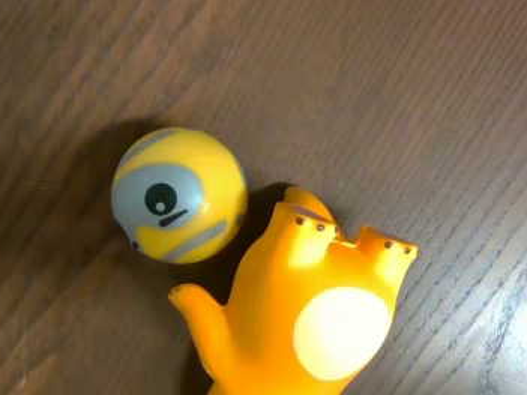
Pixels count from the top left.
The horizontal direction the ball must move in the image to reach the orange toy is right.
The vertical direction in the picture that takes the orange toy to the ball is up.
